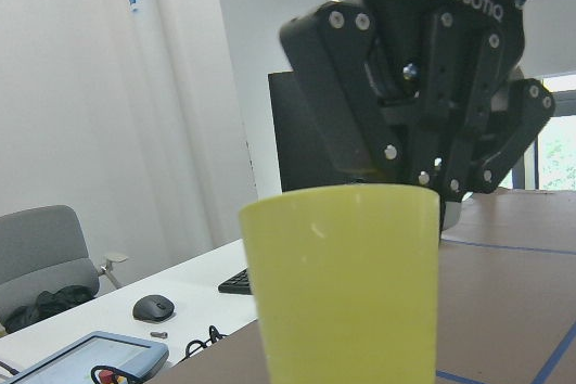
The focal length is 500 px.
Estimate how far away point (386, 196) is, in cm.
14.0
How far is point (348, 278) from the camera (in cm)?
14.1
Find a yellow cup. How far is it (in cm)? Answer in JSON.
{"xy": [342, 257], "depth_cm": 13.9}
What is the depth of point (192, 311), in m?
1.070
